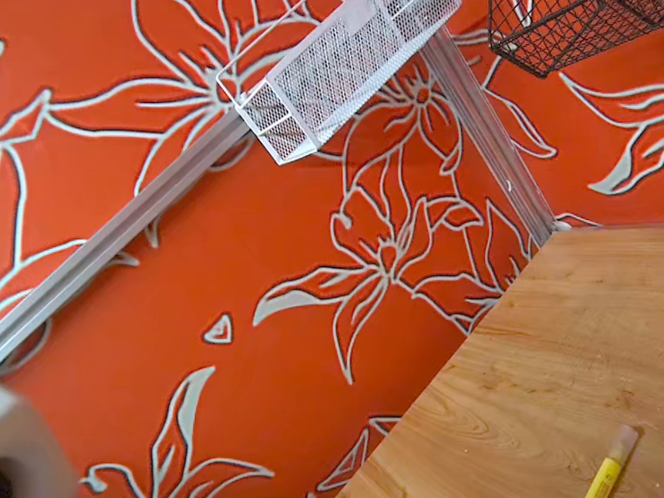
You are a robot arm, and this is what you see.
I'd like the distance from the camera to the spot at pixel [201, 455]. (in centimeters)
67.3 cm
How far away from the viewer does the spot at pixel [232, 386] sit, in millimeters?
690 mm
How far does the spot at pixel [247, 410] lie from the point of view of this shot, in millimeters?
697 mm
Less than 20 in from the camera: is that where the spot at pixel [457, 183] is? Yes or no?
no
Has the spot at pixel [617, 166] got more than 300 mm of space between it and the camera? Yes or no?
yes
